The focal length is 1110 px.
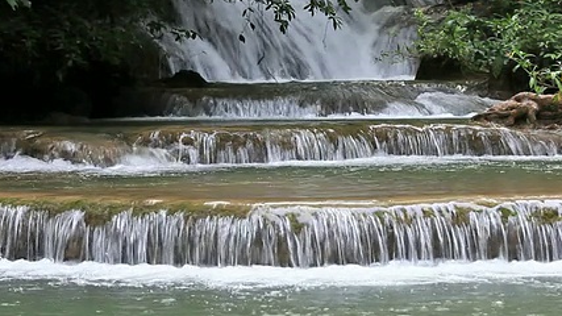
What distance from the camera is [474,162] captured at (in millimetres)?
12523

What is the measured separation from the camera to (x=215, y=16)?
2489cm

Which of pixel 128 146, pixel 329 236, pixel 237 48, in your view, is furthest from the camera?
pixel 237 48

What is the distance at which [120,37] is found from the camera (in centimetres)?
1641

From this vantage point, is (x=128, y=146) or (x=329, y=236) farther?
(x=128, y=146)

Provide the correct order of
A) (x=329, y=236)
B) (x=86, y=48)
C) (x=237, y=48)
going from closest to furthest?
1. (x=329, y=236)
2. (x=86, y=48)
3. (x=237, y=48)

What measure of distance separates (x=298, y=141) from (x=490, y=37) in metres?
8.12

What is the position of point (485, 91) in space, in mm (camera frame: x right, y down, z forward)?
(3682, -1200, 19906)

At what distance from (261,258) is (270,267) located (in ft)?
0.34

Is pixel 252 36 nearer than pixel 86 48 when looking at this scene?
No

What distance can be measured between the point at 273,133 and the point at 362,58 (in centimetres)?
1313

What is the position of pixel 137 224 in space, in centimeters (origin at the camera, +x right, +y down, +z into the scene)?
(-101, 47, 782)

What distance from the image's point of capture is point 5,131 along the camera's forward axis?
44.2 ft

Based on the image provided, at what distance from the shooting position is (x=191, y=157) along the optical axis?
13.1 meters

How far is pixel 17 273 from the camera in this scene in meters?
7.52

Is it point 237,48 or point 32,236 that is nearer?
point 32,236

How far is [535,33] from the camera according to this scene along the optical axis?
16842 millimetres

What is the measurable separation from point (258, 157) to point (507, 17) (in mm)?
7409

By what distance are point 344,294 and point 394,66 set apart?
63.9ft

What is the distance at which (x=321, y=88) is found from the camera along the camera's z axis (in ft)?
61.7

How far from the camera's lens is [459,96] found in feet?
62.4

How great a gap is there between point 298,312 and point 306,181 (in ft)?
14.2

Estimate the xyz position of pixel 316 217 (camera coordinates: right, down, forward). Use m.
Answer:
(0.25, 0.41, 7.64)
